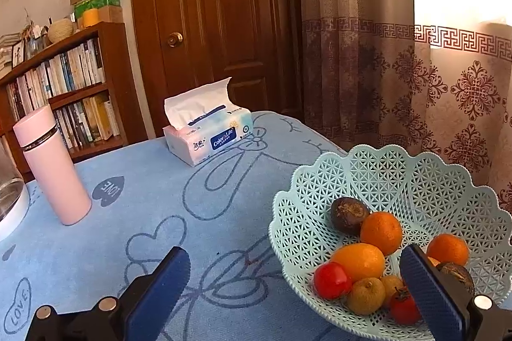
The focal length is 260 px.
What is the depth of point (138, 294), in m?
0.070
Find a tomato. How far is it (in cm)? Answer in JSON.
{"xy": [331, 281], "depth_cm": 16.6}
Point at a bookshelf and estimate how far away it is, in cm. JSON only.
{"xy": [110, 35], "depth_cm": 78.0}
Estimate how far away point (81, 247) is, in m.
0.231
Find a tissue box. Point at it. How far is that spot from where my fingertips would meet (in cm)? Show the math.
Where the fingertips would meet: pixel (294, 241), depth ≈ 13.1 cm
Tissue box: pixel (222, 126), depth ≈ 38.9 cm
Forward = object depth - fingertip depth = 38.9 - 13.1 = 25.8 cm
Right of the fingertips ≈ -11.0 cm
Down from the fingertips ≈ -10.5 cm
Total distance = sqrt(forward^2 + right^2 + down^2) = sqrt(25.8^2 + (-11.0)^2 + (-10.5)^2) = 29.9 cm
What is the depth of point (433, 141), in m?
0.581
